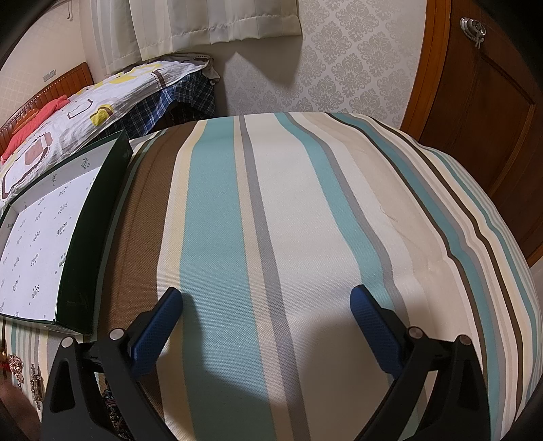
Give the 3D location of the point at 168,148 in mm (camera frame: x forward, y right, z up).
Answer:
(206, -111, 96)

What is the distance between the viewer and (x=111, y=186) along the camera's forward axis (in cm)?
15.4

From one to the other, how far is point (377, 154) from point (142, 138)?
33.8cm

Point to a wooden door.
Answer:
(488, 112)

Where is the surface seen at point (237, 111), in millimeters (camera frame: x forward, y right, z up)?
(759, -117, 509)

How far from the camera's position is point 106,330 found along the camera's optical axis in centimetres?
9.5

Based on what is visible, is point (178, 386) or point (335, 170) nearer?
point (178, 386)

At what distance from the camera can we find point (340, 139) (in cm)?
20.7

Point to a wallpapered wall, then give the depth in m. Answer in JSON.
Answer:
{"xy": [339, 67], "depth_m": 0.420}

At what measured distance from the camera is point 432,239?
0.425ft

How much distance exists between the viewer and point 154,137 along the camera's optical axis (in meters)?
0.247

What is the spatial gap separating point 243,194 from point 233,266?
0.059m

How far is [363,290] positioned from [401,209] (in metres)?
0.094

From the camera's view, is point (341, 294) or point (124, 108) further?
point (124, 108)

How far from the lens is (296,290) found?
11.3 centimetres

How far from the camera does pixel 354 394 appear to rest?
77 millimetres

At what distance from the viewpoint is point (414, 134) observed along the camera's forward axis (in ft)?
1.396

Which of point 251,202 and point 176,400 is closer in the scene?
point 176,400

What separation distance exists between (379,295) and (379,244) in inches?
1.46
